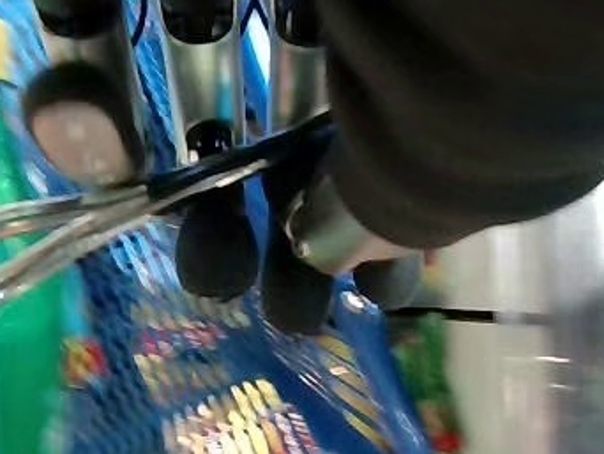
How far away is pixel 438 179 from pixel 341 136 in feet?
0.061

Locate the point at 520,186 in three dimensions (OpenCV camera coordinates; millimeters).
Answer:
(26, -4, 73)

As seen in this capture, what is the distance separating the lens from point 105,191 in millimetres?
112

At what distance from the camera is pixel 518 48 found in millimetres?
56

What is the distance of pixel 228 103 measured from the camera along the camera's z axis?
13.5cm

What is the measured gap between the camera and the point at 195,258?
0.120 meters

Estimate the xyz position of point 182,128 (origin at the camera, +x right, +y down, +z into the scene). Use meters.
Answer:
(-0.030, -0.025, 0.138)

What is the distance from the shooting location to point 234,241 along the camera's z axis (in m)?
0.119

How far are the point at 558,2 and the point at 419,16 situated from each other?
12 mm

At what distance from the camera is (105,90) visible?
10.1cm

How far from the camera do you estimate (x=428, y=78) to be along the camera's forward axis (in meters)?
0.062

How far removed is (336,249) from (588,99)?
5.2 centimetres

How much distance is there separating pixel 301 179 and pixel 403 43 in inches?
2.55

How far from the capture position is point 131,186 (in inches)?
4.50

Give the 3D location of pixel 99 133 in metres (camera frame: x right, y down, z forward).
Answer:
(-0.038, -0.018, 0.102)

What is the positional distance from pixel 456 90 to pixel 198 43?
0.072m

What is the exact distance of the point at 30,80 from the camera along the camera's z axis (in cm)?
9.7

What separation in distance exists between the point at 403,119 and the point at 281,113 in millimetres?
68
